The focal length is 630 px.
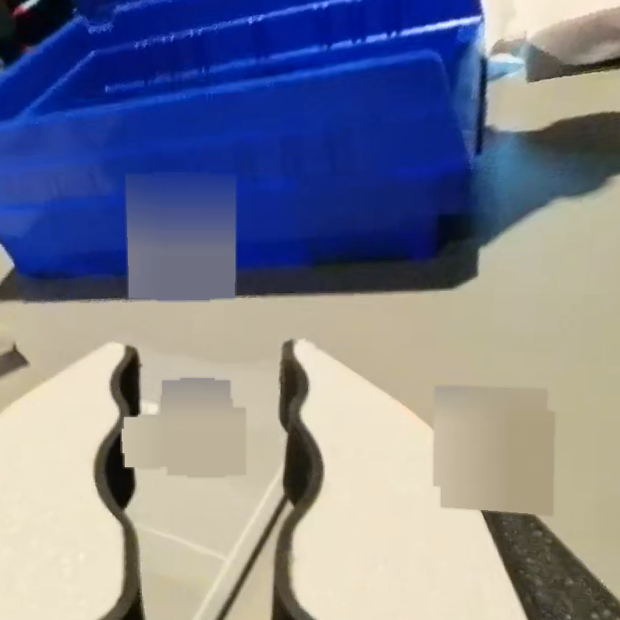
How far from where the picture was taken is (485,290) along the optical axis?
31.6cm

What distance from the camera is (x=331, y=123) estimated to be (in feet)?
0.984

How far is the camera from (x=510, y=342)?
28.6 centimetres

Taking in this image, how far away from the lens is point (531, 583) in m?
0.075

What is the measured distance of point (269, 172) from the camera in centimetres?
32.3

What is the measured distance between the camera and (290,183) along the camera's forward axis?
32.5cm

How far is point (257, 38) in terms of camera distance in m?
0.486

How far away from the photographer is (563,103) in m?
0.458

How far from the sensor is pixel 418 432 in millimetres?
101
